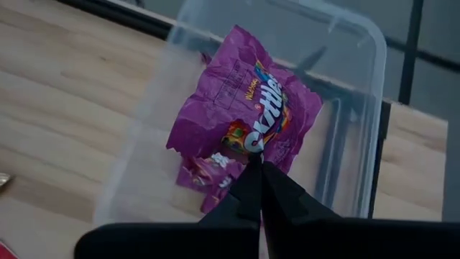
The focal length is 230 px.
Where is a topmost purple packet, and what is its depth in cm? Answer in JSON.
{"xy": [249, 111], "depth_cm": 9.8}
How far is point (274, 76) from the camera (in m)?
0.114
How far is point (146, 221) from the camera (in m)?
0.301
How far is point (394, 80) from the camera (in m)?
1.400
